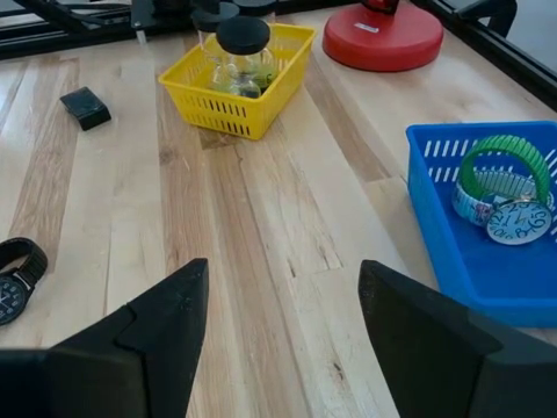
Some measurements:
Give the horizontal offset in the image from the fingertips to the green-banded watch located at 501,199. Answer in inches. Roughly is fine. 7 inches right.
What two moves in the plane perpendicular to the gripper's axis would put the TCP in line with the blue basket located at 543,283? Answer in inches. Roughly is fine. Shift it 7 inches right and 3 inches down.
Approach-axis distance from fingertips to the blue basket located at 543,283, please. Answer in inches. Roughly is fine. 5 inches forward.
Find the depth of the green-banded watch located at 501,199. Answer in inches. Roughly is fine. That's 11 inches.
